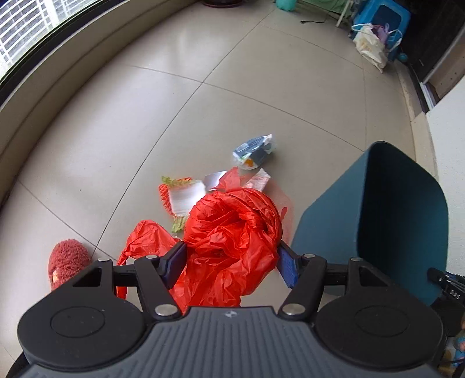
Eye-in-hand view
the crumpled blue-white packet measured width: 74 mm
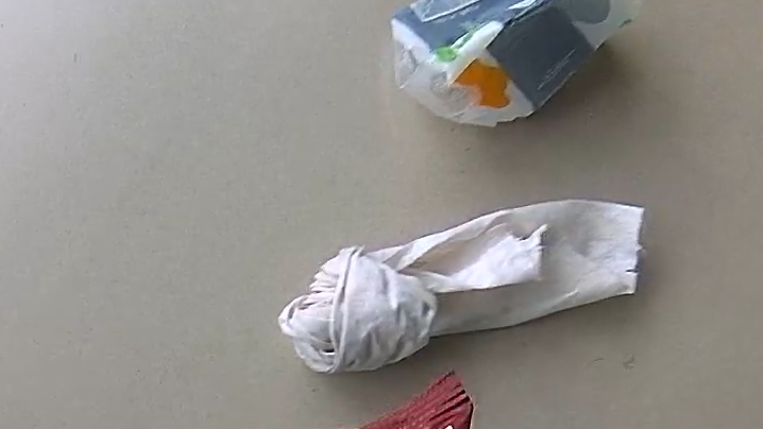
the twisted white paper tissue measured width: 43 mm
